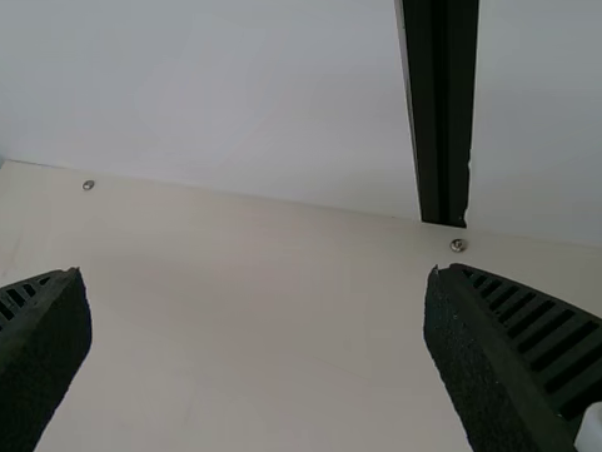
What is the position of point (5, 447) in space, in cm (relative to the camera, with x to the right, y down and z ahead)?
(-4.7, 3.5, 7.5)

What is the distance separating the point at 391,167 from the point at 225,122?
0.479ft

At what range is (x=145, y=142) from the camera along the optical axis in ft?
1.654

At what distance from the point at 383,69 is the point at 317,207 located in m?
0.196

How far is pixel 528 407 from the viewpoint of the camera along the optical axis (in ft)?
0.230

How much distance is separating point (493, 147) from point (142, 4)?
0.263 meters

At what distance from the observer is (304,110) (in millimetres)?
383

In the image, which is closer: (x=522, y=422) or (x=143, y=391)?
(x=522, y=422)

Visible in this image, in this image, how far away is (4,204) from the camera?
0.625m

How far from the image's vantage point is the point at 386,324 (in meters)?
0.415

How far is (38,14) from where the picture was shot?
38.8 cm

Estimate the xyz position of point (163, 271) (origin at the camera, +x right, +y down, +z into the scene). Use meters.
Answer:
(-0.142, 0.047, 0.505)

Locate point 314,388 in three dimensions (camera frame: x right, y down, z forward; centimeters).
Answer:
(1.1, 13.5, 40.2)

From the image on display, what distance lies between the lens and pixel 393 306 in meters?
0.422

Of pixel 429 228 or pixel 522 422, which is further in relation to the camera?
pixel 429 228

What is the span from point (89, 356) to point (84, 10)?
0.311 meters

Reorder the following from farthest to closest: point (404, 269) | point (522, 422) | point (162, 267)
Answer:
point (162, 267) → point (404, 269) → point (522, 422)

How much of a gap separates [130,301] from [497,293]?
0.455m

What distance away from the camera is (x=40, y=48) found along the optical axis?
426mm

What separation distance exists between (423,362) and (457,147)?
0.170m

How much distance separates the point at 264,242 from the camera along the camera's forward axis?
0.491 m

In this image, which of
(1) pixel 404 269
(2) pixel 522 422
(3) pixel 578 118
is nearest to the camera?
(2) pixel 522 422

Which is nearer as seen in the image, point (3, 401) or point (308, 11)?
point (3, 401)
